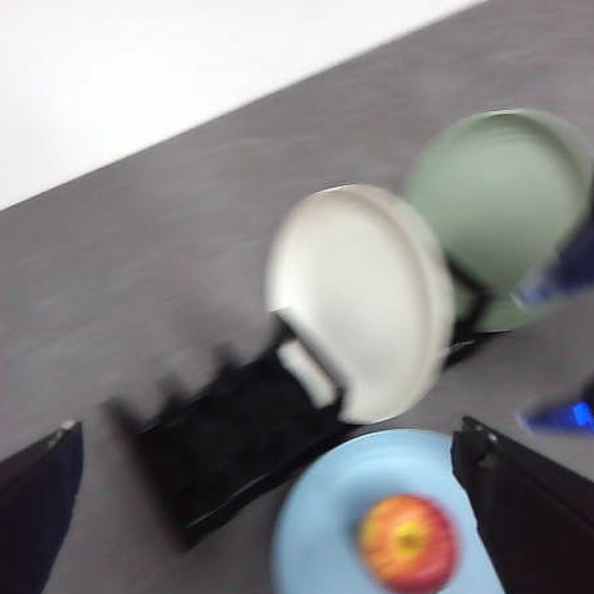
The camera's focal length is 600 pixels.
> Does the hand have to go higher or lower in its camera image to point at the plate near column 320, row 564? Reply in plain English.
Move down in the image.
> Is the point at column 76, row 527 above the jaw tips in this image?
No.
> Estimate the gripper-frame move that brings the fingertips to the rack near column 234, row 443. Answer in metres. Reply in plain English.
Travel 0.032 meters to the left, 0.223 meters down and 0.352 meters forward.
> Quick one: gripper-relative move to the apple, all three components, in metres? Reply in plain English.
Move the gripper 0.099 meters to the right, 0.231 meters down and 0.231 meters forward.
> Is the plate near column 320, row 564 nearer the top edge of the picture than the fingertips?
No.
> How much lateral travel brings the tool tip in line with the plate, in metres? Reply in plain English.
My estimate is 0.041 meters to the right.
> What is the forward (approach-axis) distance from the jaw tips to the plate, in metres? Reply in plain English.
Around 0.271 meters to go.
